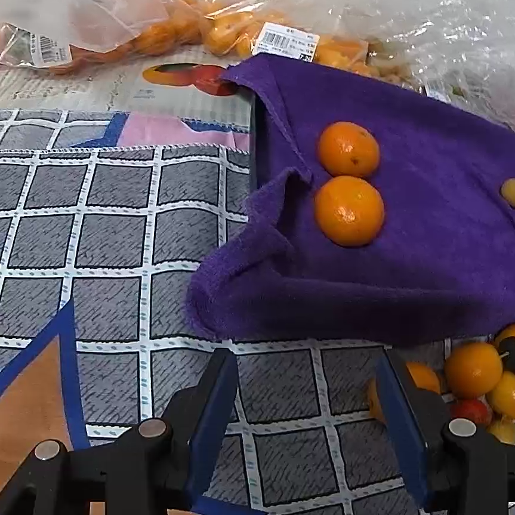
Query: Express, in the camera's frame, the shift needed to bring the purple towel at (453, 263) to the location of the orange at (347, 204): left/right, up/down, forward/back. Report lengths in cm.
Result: left by 7.9, up by 3.2 and back by 4.3
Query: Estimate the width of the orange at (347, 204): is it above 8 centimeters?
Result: Nope
